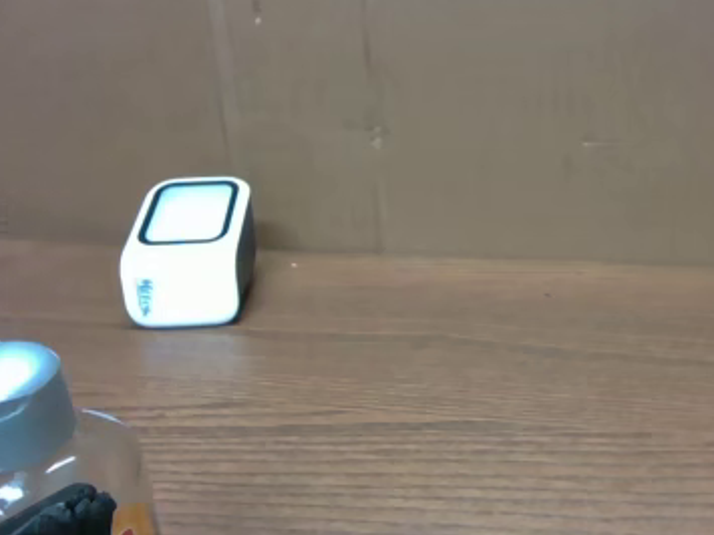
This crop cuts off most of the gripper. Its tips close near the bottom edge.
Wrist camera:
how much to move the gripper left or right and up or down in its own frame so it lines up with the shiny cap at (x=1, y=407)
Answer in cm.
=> 12.2cm left / 3.1cm down.
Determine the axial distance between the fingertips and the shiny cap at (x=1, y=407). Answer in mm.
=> 71mm.
